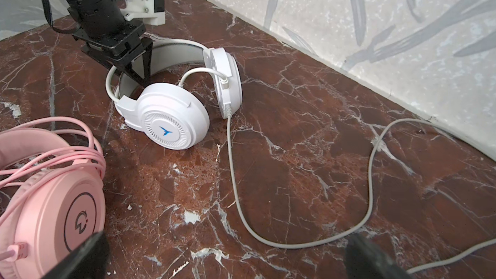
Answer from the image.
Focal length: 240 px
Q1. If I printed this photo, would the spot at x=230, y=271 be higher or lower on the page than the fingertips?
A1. lower

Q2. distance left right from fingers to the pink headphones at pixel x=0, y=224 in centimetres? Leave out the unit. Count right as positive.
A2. -17.0

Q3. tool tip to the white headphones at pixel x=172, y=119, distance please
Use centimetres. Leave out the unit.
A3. 21.2

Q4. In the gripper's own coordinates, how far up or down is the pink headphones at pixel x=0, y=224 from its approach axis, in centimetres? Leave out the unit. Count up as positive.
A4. -7.3

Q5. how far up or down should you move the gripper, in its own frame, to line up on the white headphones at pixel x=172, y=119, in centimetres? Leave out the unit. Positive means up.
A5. -5.9

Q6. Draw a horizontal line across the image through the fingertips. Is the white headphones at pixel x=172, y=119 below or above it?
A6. above

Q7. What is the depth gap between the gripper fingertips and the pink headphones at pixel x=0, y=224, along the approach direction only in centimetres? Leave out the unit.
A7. 6.8

